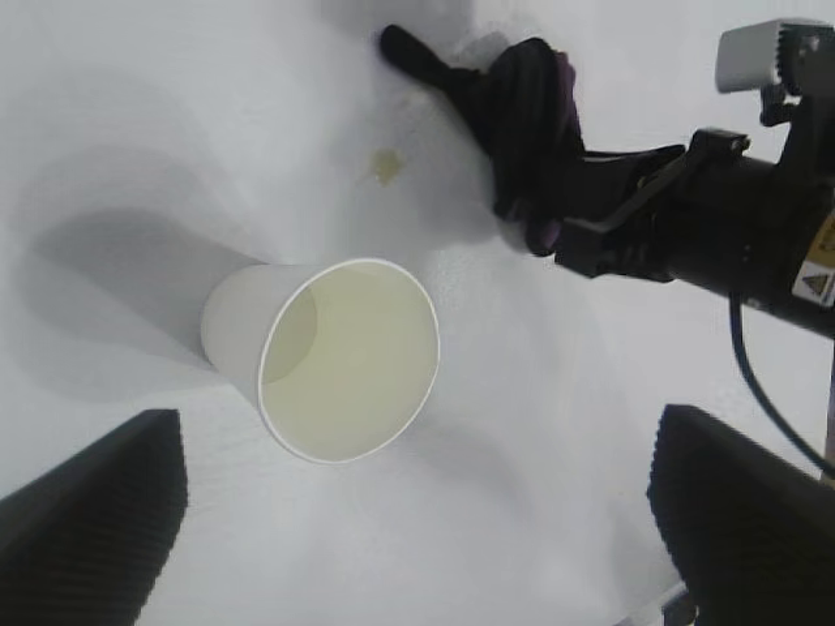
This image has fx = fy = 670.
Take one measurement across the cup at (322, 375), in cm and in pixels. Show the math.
True size: about 6.1 cm
Edge pixels: (315, 268), (328, 462)
Size in pixels = sqrt((328 - 315)^2 + (462 - 268)^2) = 194 px
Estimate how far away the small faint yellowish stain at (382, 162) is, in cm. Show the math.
True size: about 1.4 cm
Edge pixels: (373, 153), (395, 175)
Size in pixels = sqrt((395 - 373)^2 + (175 - 153)^2) = 31 px
Distance = focal length * true size / size in pixels = 670 * 1.4 / 31 = 30.3 cm
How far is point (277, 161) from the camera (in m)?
0.273
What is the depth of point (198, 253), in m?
0.259
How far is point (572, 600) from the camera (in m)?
0.439
